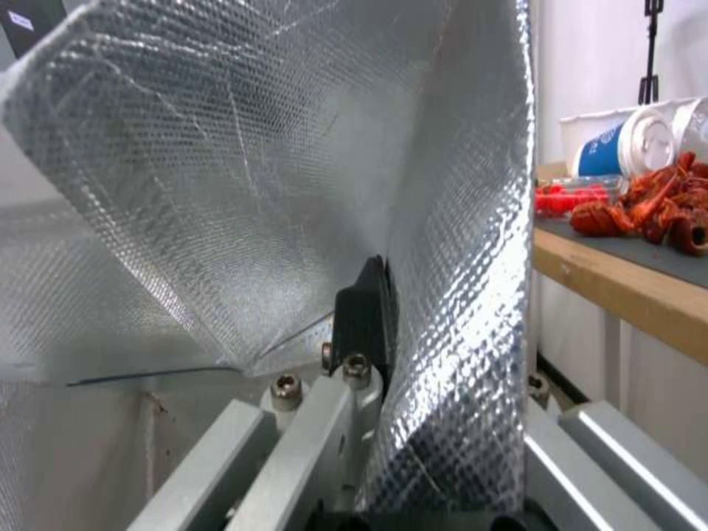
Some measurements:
Question: Depth reading at pixel 682,87?
A) 0.852 metres
B) 1.639 metres
C) 0.442 metres
Answer: A

Question: If you stretched a string from pixel 685,37 straight to pixel 647,194, how long would it be?
A) 0.743 metres
B) 1.553 metres
C) 3.248 metres
D) 0.355 metres
Answer: A

Question: how far is pixel 595,125 from pixel 682,87 in real life
A) 0.443 metres
B) 0.227 metres
Answer: A

